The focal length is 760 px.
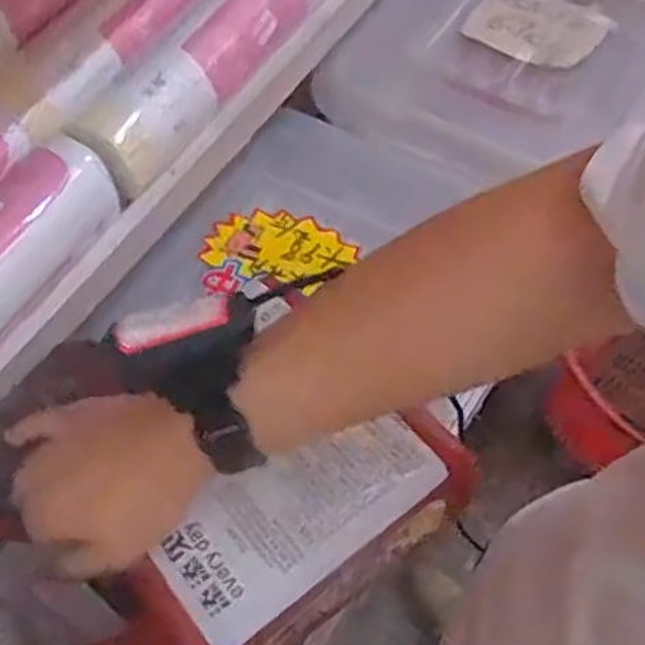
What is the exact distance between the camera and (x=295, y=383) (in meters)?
0.39

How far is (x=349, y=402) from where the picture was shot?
39.4cm

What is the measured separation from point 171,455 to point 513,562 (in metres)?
0.21

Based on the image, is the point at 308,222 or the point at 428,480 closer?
the point at 428,480

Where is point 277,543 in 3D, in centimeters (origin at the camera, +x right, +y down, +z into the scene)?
(-2.6, 13.0, 43.5)

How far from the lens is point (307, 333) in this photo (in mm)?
391

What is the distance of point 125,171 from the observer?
544 millimetres

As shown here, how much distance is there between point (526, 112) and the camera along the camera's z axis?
0.76 meters

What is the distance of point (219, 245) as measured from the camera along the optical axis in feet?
2.23

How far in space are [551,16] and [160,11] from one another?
438 mm

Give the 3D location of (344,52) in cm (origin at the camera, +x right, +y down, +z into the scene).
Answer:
(2.0, -27.1, 79.9)

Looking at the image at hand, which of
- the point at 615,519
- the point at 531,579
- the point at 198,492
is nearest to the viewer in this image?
the point at 615,519

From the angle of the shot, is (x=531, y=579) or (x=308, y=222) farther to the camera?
(x=308, y=222)

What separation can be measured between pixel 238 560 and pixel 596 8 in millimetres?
716

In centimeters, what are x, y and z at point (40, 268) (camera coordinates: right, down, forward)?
(-19.2, -3.7, 50.7)

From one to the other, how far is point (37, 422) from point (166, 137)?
229 millimetres

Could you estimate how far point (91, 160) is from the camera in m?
0.52

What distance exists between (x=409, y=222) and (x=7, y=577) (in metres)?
0.44

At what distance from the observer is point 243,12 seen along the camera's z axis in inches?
23.33

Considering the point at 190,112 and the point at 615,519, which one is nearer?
the point at 615,519

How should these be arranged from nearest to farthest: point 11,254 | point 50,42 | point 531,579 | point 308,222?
point 531,579 → point 11,254 → point 50,42 → point 308,222

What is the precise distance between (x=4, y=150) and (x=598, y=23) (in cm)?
61.4

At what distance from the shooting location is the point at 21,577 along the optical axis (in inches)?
16.72
